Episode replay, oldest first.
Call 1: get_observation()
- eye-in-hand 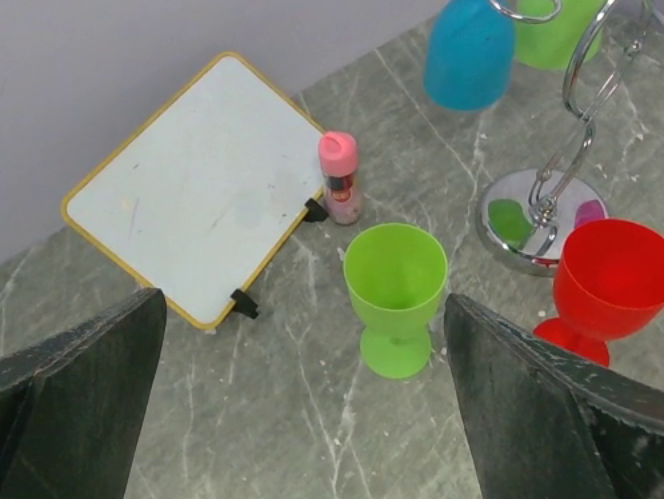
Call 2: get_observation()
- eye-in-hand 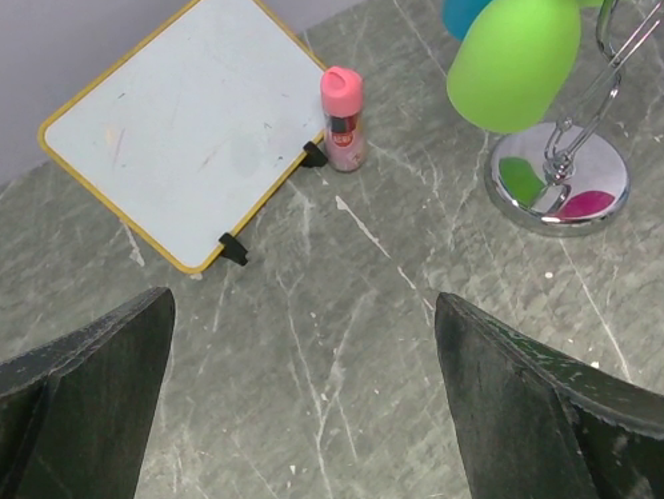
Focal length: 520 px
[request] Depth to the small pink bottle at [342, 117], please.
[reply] roughly 53.4 centimeters
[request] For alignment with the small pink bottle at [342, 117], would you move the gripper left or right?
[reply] right
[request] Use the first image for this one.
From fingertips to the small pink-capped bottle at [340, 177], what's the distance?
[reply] roughly 43.8 centimeters
